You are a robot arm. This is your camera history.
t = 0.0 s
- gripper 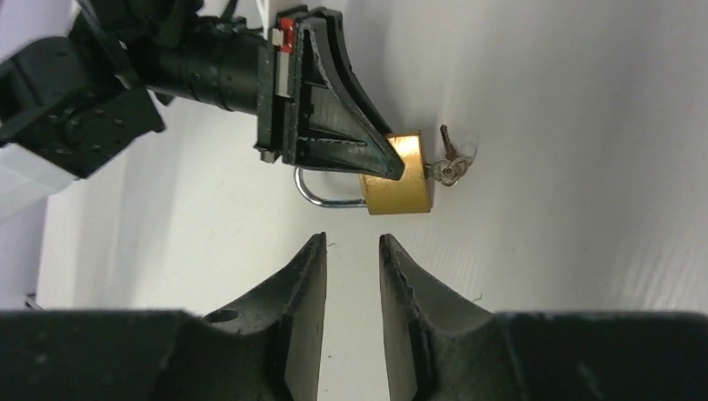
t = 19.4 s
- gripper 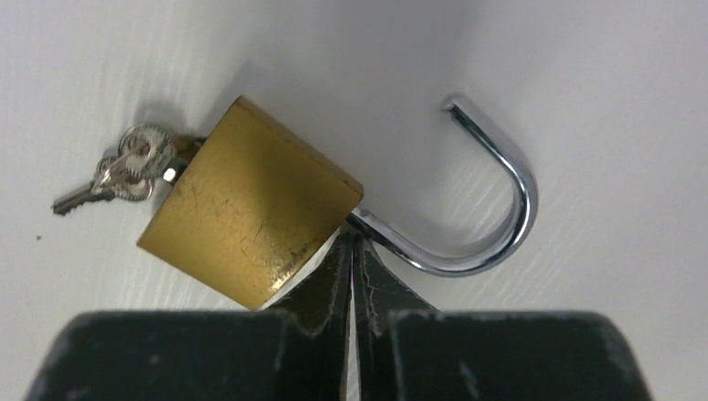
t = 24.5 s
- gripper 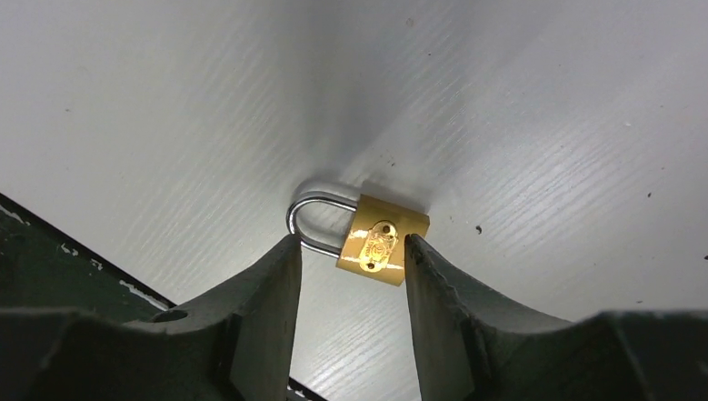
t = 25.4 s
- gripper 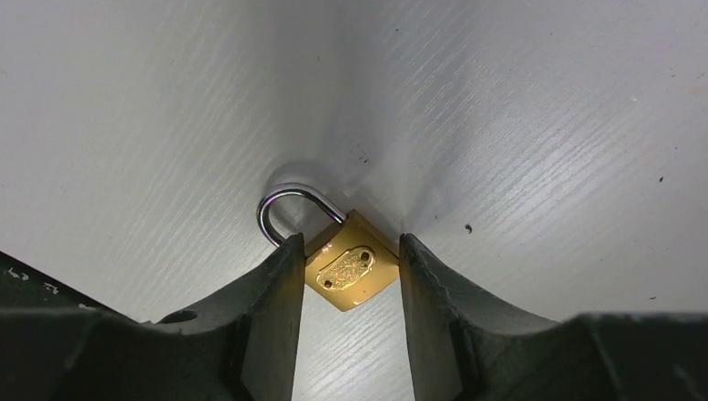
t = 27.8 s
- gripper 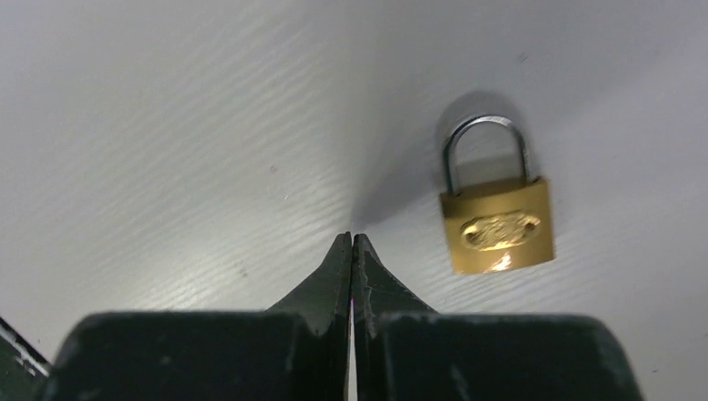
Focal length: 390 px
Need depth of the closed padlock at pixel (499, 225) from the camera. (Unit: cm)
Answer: approx. 13.8 cm
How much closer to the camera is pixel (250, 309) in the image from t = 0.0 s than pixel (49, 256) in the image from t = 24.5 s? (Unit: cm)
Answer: 12.9 cm
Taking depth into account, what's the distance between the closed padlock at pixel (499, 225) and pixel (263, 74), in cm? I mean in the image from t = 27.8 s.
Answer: approx. 9.9 cm
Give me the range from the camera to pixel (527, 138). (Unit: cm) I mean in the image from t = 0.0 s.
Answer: approx. 27.7 cm
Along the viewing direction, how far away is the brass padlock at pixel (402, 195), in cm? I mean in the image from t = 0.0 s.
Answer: approx. 30.4 cm
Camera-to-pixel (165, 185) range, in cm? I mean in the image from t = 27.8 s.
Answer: approx. 16.3 cm
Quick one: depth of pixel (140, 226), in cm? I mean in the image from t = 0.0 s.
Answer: approx. 53.4 cm
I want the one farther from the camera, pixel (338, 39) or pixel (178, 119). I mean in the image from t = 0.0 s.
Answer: pixel (178, 119)
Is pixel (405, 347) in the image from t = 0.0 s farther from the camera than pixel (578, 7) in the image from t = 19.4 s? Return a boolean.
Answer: false
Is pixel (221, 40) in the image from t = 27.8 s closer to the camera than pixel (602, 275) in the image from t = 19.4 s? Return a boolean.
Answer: true
